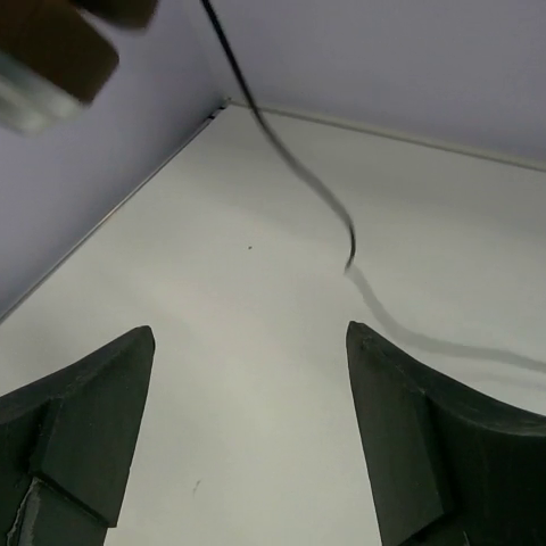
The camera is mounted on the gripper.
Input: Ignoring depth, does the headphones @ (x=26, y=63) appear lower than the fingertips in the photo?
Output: No
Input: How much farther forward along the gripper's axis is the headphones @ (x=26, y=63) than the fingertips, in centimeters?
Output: ~6.7 centimeters
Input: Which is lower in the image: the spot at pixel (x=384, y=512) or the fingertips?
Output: The spot at pixel (x=384, y=512)
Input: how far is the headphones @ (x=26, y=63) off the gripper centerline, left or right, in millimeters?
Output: Left: 73 millimeters
